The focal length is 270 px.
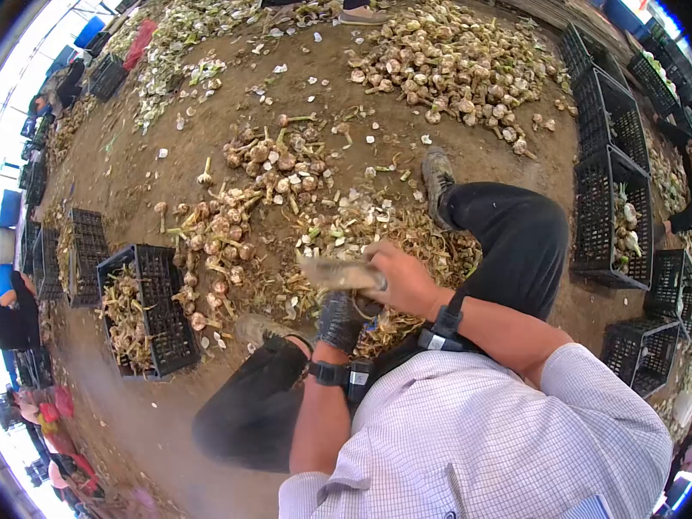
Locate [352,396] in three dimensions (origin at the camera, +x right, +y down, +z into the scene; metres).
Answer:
(0.011, 0.217, 0.381)

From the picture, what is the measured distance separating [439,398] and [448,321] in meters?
0.124

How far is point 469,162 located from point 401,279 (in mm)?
592

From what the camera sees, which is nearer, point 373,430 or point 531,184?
point 373,430

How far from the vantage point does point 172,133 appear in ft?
2.764

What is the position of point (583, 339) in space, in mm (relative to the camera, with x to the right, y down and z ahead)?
(819, 264, 605)

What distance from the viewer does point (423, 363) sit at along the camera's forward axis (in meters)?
0.367

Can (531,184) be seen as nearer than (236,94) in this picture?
Yes

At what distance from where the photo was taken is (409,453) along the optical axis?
215mm

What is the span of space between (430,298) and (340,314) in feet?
0.461

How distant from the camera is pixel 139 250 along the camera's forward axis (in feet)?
2.106

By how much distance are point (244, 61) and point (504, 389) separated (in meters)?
1.288

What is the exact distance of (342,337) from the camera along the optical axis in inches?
16.10

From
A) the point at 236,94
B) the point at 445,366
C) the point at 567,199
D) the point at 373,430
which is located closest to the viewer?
the point at 373,430

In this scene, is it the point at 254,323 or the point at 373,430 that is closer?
the point at 373,430

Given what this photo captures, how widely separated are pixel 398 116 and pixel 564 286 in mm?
780

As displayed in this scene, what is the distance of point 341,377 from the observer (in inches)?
15.08

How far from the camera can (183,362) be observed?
2.359 ft

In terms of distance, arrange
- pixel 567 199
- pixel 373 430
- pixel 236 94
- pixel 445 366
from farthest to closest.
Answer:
pixel 236 94 > pixel 567 199 > pixel 445 366 > pixel 373 430

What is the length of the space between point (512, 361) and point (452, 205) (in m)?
0.408

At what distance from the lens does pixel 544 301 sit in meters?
0.327

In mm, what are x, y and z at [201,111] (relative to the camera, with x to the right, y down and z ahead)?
(-582, -606, 834)

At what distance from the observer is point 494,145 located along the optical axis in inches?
28.52
